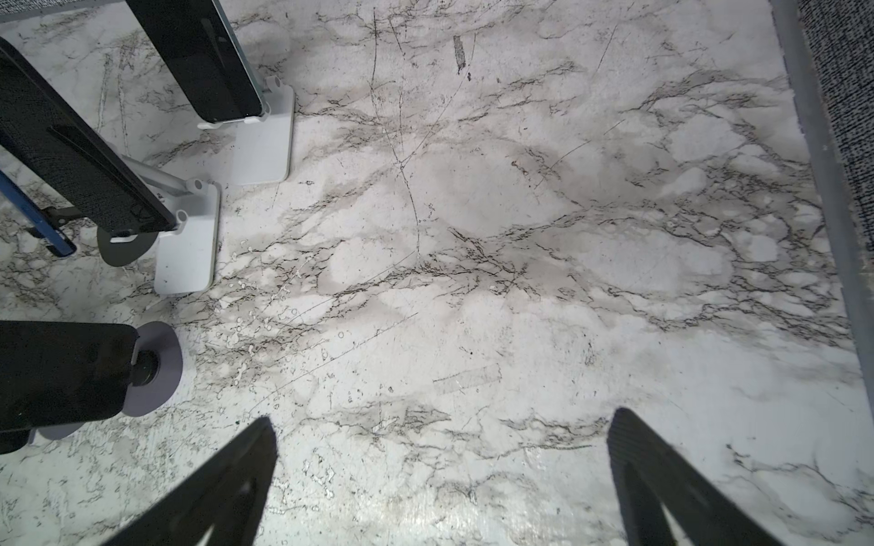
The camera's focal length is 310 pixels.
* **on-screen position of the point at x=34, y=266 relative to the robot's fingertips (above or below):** above
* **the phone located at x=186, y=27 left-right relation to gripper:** left
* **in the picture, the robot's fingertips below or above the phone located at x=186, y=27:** below
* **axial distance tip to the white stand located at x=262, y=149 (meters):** 0.290
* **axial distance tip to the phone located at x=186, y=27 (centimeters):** 23.7
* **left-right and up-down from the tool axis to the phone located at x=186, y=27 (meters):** left 0.186, then up 0.135
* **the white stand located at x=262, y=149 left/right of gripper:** left
